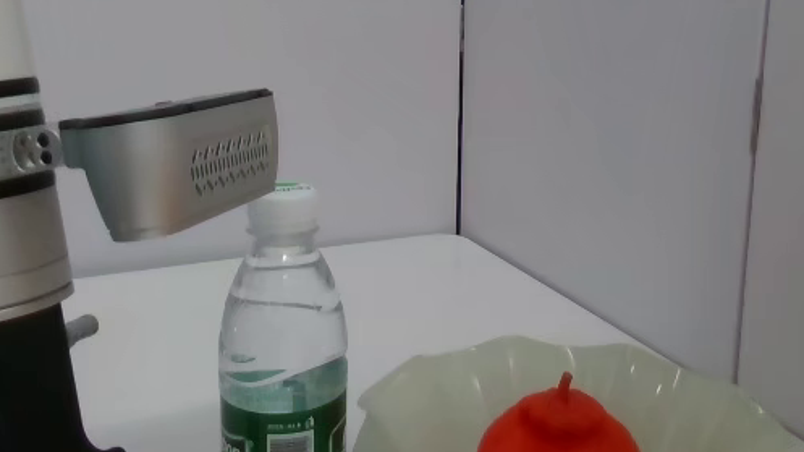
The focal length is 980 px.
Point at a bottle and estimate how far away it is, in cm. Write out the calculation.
Position in the image: (283, 365)
Opposite edges: (219, 355), (345, 355)
Span in the image = 345 - 219 = 126 px
Real span ≈ 5.7 cm
Depth = focal length * real span / span in the image = 980 * 5.7 / 126 = 44.3 cm
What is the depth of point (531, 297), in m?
0.818
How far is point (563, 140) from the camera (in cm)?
80.3
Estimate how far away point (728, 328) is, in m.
0.646
